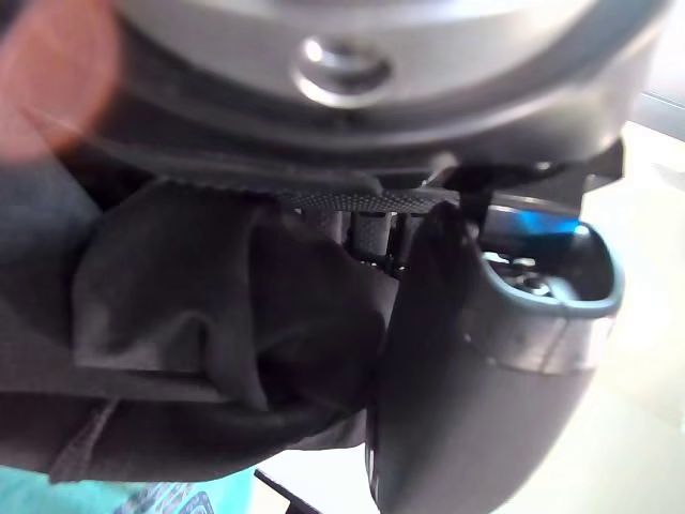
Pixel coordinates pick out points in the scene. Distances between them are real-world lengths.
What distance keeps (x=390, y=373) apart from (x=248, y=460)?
0.042m

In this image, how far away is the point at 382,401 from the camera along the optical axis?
80mm

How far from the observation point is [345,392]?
84 millimetres

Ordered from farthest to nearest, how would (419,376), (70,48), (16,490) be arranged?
(16,490) → (419,376) → (70,48)

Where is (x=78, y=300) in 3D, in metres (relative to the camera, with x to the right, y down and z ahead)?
(-0.055, 0.005, 0.062)

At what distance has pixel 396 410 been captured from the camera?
0.071 meters

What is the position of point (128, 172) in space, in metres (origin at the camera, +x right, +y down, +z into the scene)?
(-0.046, -0.021, 0.065)

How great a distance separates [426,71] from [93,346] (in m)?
0.077

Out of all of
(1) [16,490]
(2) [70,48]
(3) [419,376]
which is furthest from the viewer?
(1) [16,490]

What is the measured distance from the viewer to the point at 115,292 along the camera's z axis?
2.54 inches

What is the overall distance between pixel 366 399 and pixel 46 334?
72mm

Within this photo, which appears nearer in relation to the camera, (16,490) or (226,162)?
(226,162)

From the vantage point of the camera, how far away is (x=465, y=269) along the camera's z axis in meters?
0.052

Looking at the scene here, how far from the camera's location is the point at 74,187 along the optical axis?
0.064 meters

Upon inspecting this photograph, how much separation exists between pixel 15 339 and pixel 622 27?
10.6cm

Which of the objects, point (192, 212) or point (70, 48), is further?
point (192, 212)

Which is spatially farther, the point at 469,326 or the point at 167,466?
the point at 167,466

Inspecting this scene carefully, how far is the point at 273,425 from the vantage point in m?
0.080

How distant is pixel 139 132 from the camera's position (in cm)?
5.2

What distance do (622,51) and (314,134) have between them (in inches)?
1.65

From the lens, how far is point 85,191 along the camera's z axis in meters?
0.067

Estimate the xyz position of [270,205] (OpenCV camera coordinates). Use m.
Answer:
(-0.021, -0.017, 0.077)
